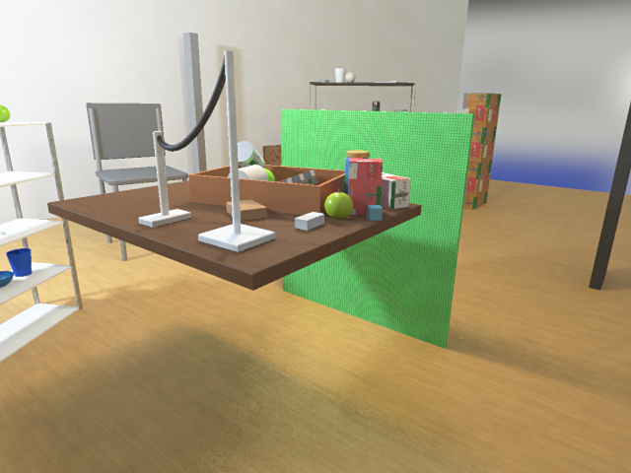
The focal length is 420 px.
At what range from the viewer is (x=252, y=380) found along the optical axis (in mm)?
1369

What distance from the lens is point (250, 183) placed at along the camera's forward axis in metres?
1.068

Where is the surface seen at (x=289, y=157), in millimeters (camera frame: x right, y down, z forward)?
(-112, -341, 1810)

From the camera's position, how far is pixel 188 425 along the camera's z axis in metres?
1.178

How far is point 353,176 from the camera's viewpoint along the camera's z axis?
1014 millimetres

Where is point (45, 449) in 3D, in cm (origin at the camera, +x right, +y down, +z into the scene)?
(-69.7, 55.1, 108.9)

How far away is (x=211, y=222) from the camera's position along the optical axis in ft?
3.164

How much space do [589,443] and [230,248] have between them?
1.097 metres

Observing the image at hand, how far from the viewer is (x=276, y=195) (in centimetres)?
105.0

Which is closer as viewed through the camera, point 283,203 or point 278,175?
point 283,203

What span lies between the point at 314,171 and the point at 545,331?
3.874 ft

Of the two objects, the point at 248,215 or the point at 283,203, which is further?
the point at 283,203

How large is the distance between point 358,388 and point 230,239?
78.2cm

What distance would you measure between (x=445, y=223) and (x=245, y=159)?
71.3cm

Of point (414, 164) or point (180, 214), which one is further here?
point (414, 164)

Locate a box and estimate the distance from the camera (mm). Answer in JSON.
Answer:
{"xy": [364, 183], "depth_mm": 1016}

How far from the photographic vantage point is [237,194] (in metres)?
0.806

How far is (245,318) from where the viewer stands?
176.2 centimetres

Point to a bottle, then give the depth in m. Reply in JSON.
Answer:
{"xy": [248, 155], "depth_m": 1.189}
